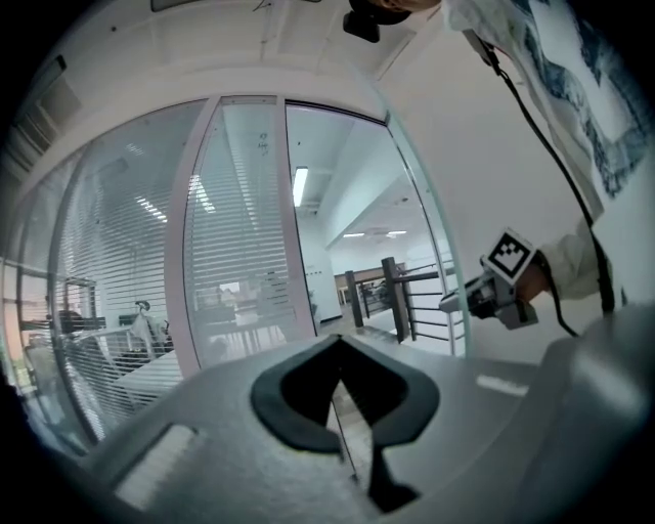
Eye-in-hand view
Range to the surface at column 220, row 275? Measure in centimeters. about 44.4 cm
When you look at this picture and think about how far things are from the camera, which would you say is nearer, the surface at column 386, row 332 or the surface at column 212, row 234? the surface at column 212, row 234
Is the surface at column 449, row 238 nearer the camera than the surface at column 430, row 320, or is it the reverse? the surface at column 449, row 238
Kindly provide the distance between the surface at column 220, row 275 and the surface at column 430, row 320. Measure in centimeters. about 199.9 cm
Depth-wise, which is further back, the surface at column 432, row 285 or the surface at column 386, row 120? the surface at column 432, row 285
distance the surface at column 212, row 234 and the surface at column 386, row 120
Measure in centimeters. about 148.3 cm
How far apart are the surface at column 432, row 285 and the surface at column 449, row 238 in real space, point to point? Measure in centimeters. about 87.5 cm
